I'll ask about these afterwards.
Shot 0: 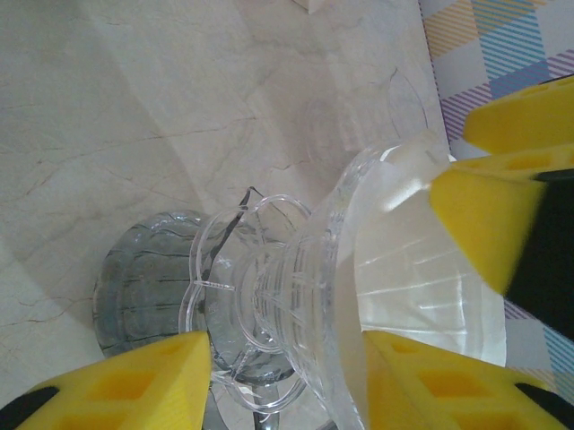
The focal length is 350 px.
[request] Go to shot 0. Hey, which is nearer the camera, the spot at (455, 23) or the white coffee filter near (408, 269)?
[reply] The white coffee filter near (408, 269).
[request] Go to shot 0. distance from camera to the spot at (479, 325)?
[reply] 14.2 centimeters.
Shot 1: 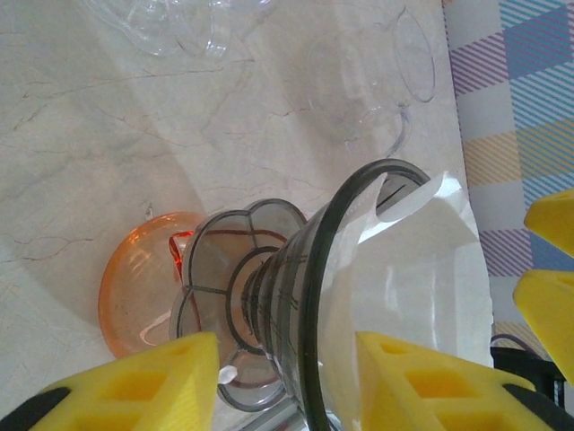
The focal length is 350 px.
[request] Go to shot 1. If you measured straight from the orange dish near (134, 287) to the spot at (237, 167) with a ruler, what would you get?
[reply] 11.6 centimeters.
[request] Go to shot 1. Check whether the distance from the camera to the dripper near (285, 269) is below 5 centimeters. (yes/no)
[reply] No.
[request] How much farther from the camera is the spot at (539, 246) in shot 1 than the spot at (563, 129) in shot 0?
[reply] 46.4 centimeters.
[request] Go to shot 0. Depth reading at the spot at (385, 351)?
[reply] 7.6 centimeters.
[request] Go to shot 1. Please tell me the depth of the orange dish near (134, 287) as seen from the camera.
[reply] 21.3 centimeters.
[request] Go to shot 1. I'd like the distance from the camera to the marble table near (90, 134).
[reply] 20.4 centimeters.
